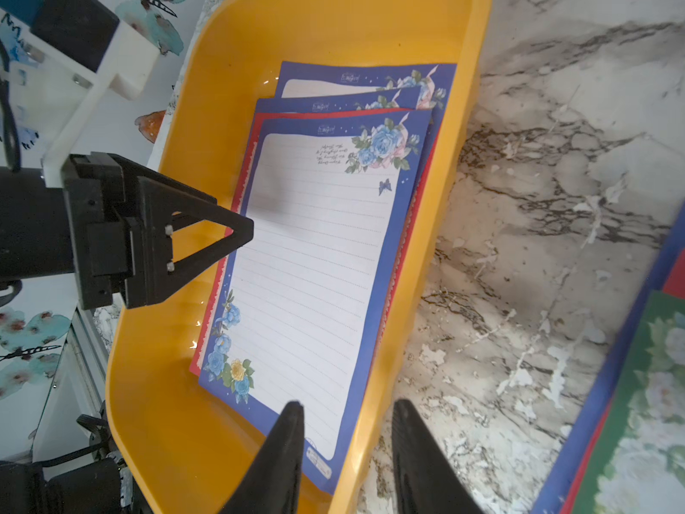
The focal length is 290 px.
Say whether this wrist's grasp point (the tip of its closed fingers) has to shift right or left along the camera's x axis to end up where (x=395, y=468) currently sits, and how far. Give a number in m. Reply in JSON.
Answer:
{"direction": "right", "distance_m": 0.017}

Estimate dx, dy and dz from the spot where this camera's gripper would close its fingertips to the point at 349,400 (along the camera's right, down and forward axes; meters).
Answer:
(0.005, 0.042, 0.102)

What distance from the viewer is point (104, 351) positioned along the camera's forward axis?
1.390 ft

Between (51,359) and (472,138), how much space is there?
70.6 centimetres

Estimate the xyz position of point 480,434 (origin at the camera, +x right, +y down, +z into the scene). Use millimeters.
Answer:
(78, 94, 164)

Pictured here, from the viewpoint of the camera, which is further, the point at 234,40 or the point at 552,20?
the point at 234,40

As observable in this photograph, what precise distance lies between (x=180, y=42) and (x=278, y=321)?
47.6cm

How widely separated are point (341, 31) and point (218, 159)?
6.05 inches

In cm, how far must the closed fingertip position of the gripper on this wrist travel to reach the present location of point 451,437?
11.1

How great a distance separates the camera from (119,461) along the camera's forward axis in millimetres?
324

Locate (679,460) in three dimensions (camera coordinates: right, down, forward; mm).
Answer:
(143, 81, 124)

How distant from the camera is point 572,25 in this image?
0.17 m

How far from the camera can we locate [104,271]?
14.0cm

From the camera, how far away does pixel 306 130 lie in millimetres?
245

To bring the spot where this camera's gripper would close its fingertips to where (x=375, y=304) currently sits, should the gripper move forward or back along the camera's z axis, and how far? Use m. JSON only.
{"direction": "forward", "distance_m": 0.101}

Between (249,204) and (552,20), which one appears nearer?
(552,20)

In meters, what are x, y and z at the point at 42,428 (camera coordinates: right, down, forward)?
(-0.523, 0.278, 0.498)

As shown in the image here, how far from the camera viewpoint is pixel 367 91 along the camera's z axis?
215mm

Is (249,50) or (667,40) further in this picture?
(249,50)

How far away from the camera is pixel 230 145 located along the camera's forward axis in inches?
11.16

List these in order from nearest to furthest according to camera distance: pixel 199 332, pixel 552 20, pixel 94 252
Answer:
pixel 94 252 < pixel 552 20 < pixel 199 332

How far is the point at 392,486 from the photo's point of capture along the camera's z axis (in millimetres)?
185

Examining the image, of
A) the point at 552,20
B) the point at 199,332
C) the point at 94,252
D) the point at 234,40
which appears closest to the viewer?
the point at 94,252

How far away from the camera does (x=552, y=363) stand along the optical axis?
0.15m

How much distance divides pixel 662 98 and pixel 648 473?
0.16 metres

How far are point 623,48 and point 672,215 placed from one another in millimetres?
88

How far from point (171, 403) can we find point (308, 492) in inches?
5.96
